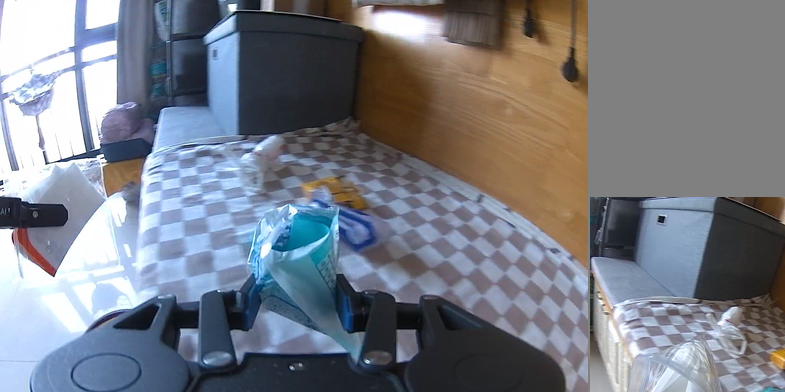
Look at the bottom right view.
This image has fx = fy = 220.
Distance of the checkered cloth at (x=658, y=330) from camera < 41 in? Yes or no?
Yes.

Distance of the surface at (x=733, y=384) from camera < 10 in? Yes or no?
No.

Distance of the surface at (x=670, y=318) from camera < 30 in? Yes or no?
Yes.

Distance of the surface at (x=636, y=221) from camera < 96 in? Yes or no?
Yes.

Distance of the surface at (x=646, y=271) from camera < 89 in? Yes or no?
Yes.

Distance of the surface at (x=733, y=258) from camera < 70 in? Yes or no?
Yes.

